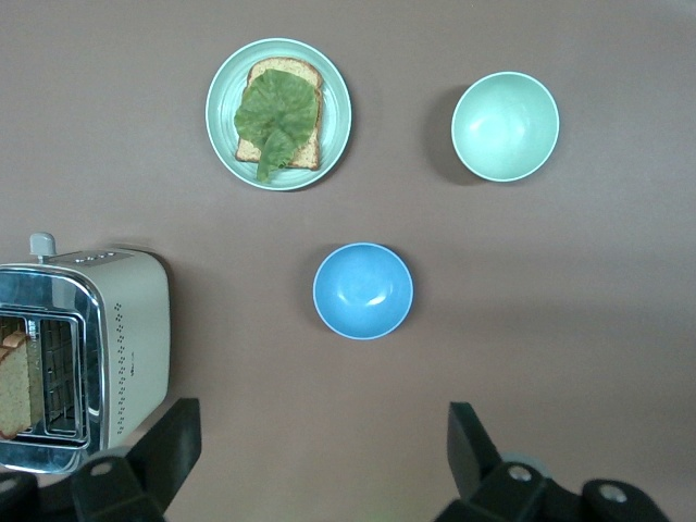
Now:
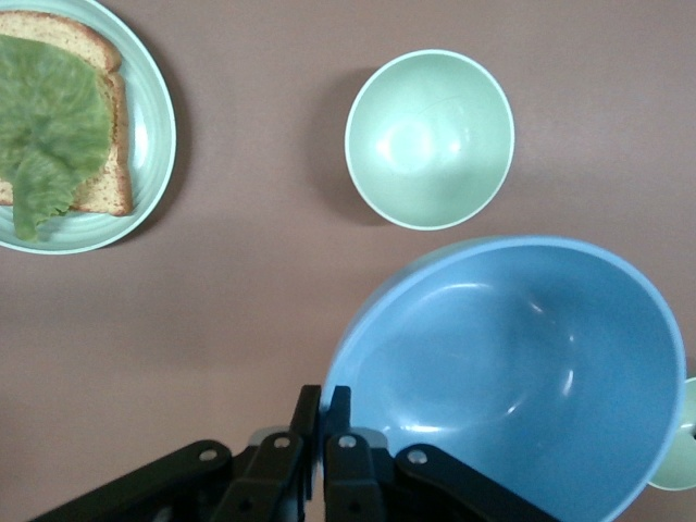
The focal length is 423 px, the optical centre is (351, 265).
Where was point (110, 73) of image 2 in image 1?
[318, 88]
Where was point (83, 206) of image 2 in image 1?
[294, 162]
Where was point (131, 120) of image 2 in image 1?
[323, 115]
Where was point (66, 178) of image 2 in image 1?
[291, 144]
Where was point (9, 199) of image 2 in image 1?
[256, 157]
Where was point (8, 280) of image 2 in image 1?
[242, 208]
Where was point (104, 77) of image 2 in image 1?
[315, 90]
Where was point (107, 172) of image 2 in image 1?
[310, 143]
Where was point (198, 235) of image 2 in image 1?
[353, 186]
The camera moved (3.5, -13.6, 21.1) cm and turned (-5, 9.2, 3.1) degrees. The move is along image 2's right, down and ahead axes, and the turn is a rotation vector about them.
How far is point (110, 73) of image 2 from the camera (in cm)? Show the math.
Same point in image 1: (318, 88)
Lens distortion: small
Without the rotation = (318, 88) rotated by (5, -9.2, -3.1) degrees = (234, 41)
Shift in x = 234 - 110 = 124 px
Pixels from centre = 234 - 351 = -117 px
Depth = (focal length * move right - pixels from centre * move ahead) / shift = (423 * 3.5 - (-117) * 21.1) / 124 = (1480.5 - (-2468.7)) / 124 = 3949.2 / 124 = 31.8 cm
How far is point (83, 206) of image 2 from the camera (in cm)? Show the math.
Same point in image 1: (294, 162)
Lens distortion: small
Without the rotation = (294, 162) rotated by (5, -9.2, -3.1) degrees = (213, 123)
Shift in x = 213 - 83 = 130 px
Pixels from centre = 213 - 351 = -138 px
Depth = (focal length * move right - pixels from centre * move ahead) / shift = (423 * 3.5 - (-138) * 21.1) / 130 = (1480.5 - (-2911.8)) / 130 = 4392.3 / 130 = 33.8 cm
